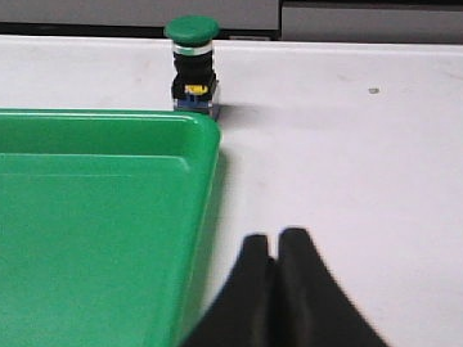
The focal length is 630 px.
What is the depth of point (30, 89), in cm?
52.6
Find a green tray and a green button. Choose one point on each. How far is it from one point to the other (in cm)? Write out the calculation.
Green tray: pixel (36, 240), depth: about 36.7 cm
Green button: pixel (190, 31), depth: about 43.5 cm
Offset across the image: about 15.2 cm
Depth offset = 43.5 - 36.7 = 6.8 cm
Total distance = sqrt(offset across the image^2 + depth offset^2) = sqrt(15.2^2 + 6.8^2) = 16.7 cm
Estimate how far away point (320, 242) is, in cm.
36.4
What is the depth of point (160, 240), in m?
0.37
